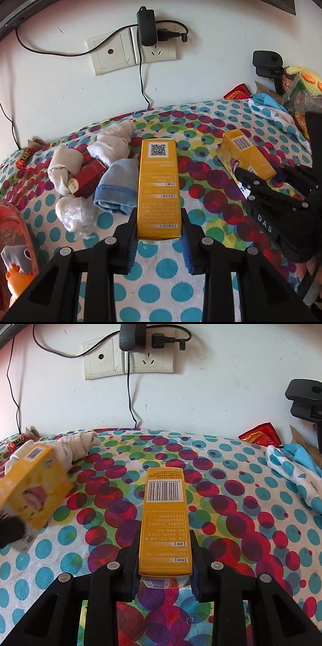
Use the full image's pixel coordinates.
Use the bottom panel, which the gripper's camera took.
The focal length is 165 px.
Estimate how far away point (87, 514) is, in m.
0.16
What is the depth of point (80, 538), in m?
0.14
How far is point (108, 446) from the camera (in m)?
0.26
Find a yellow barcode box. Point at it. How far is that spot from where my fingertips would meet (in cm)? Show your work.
Where the fingertips would meet: pixel (165, 538), depth ~ 12.9 cm
Yellow barcode box: pixel (165, 522), depth ~ 9.4 cm
Ahead = object depth - fingertip depth = 9.4 - 12.9 = -3.5 cm
Right of the fingertips ~ 0.0 cm
Down from the fingertips ~ -1.9 cm
Total distance = sqrt(ahead**2 + right**2 + down**2) = sqrt((-3.5)**2 + 0.0**2 + (-1.9)**2) = 4.0 cm
